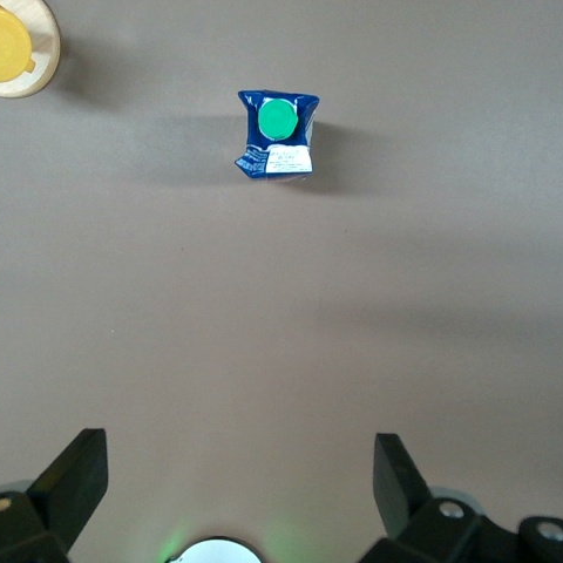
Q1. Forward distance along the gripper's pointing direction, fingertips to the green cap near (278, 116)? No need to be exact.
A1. About 0.22 meters, forward only.

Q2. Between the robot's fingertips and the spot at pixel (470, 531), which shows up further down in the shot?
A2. In the shot, the spot at pixel (470, 531) appears further down.

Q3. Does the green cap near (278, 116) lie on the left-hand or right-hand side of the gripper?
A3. Going by the photo, right.

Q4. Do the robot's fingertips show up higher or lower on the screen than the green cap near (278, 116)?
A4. The robot's fingertips are lower in the photo.

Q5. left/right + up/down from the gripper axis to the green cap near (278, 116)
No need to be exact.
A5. You'd move 0.02 meters to the right and 0.18 meters up.

